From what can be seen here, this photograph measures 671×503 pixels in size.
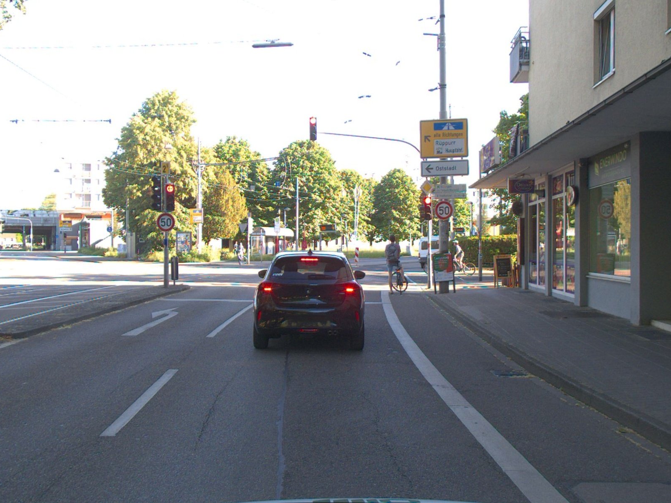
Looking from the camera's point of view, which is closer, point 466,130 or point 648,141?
point 648,141

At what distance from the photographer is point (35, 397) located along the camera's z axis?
6848mm

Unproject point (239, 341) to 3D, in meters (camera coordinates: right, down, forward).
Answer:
(-1.55, 1.39, 10.93)

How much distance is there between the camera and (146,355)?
956 cm

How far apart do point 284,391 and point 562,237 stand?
1281cm

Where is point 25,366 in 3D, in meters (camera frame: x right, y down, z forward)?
(-3.88, 1.37, 8.45)

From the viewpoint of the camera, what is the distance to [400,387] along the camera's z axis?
305 inches

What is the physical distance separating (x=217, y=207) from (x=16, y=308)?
170ft

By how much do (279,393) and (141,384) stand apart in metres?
1.59

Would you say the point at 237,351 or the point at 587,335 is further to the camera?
the point at 587,335

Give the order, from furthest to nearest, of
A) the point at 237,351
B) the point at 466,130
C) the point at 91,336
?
the point at 466,130 → the point at 91,336 → the point at 237,351

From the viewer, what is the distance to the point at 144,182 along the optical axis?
62639 millimetres

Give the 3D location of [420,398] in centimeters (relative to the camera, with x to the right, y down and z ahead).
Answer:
(90, 148, 720)

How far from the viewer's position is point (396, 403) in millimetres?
6984

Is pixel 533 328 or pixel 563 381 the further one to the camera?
pixel 533 328

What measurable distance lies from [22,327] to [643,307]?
10524 mm

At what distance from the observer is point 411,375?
27.9 feet

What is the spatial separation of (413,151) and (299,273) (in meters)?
13.0

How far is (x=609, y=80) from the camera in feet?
43.7

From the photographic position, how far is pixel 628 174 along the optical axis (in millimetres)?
12731

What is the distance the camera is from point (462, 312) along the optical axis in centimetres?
1488

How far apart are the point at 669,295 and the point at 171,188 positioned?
55.9 metres

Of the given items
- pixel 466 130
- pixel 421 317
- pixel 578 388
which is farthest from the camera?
pixel 466 130
